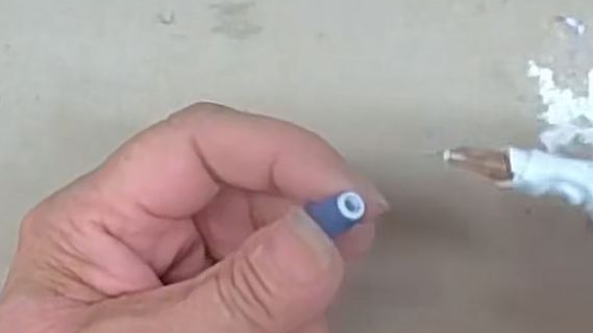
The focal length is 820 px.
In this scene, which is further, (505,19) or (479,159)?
(505,19)

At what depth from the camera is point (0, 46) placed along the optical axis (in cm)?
23.4

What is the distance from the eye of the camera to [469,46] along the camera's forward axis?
0.779 feet

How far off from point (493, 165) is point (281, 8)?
0.108 m

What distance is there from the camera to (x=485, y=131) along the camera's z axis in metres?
0.235

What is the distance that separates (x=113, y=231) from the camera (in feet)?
0.601

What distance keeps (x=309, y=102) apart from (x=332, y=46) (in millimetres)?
18

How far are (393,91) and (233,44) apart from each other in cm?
4.8

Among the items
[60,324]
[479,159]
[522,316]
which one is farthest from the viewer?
[522,316]

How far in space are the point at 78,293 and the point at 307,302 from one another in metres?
0.050

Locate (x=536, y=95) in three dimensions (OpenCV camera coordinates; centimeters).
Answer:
(6.6, -2.0, 23.7)

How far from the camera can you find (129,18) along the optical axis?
237 millimetres

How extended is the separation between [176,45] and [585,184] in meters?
0.127

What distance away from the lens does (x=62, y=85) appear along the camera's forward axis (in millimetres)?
234

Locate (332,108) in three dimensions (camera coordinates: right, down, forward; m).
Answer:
(0.010, -0.016, 0.233)

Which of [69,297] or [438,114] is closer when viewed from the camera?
[69,297]

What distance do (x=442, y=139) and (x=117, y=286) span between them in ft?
0.333

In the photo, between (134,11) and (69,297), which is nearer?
(69,297)

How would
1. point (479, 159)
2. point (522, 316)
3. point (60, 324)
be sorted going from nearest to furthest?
point (479, 159)
point (60, 324)
point (522, 316)

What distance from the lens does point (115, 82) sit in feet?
0.770

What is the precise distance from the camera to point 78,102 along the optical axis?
233mm

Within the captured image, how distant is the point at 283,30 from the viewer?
0.779 feet

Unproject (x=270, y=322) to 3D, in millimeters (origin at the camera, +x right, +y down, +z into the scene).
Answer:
(-6, 34, 180)
